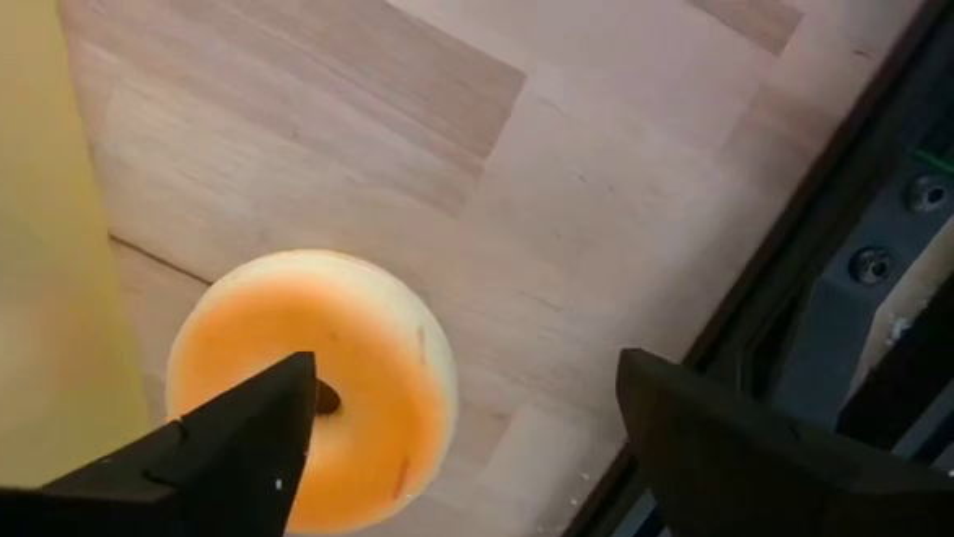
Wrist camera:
**Question:** Which side of the fingers is the black rail located at (824, 326) on, and how far over (centimetres)? Reply in plain English.
**Answer:** The lateral shift required before the jaws line up with the black rail located at (824, 326) is 8.4 centimetres right.

**Question:** Which side of the fingers is the orange-glazed doughnut located at (358, 366) on, and how far over (centimetres)? Reply in plain English.
**Answer:** The lateral shift required before the jaws line up with the orange-glazed doughnut located at (358, 366) is 2.9 centimetres left.

**Question:** find the forward offset of the orange-glazed doughnut located at (358, 366) from the fingertips along the gripper's axis
(in centimetres) Reply in plain English.
**Answer:** The axial distance from the jaws to the orange-glazed doughnut located at (358, 366) is 2.7 centimetres.

**Question:** What is the depth value of the black rail located at (824, 326) (centimetres)? Reply in plain English.
**Answer:** From where the picture was taken, the black rail located at (824, 326) is about 12.6 centimetres away.

